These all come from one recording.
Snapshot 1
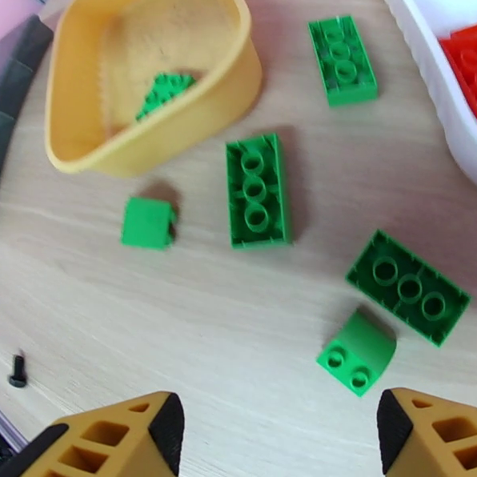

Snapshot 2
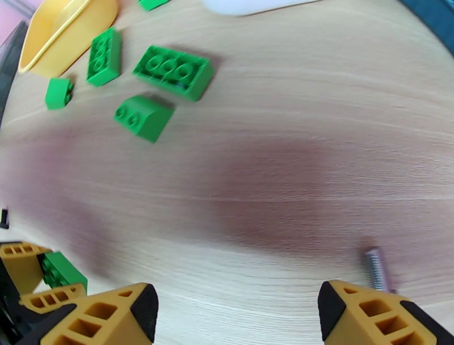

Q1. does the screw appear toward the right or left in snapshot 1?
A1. left

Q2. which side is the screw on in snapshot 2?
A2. right

